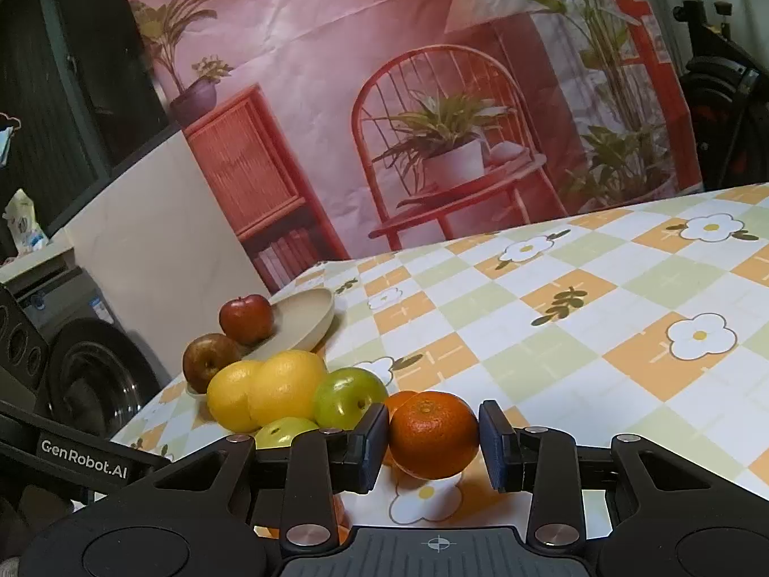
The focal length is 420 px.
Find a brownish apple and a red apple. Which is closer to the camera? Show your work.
Brownish apple: pixel (212, 351), depth ~ 37.9 cm
Red apple: pixel (247, 318), depth ~ 45.7 cm
Compare the depths: 37.9 < 45.7
Closer to the camera: brownish apple
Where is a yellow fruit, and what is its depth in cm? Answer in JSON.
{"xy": [284, 385], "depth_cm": 26.1}
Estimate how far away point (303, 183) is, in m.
0.88
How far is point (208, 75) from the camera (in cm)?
73.8
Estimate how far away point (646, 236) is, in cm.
31.9
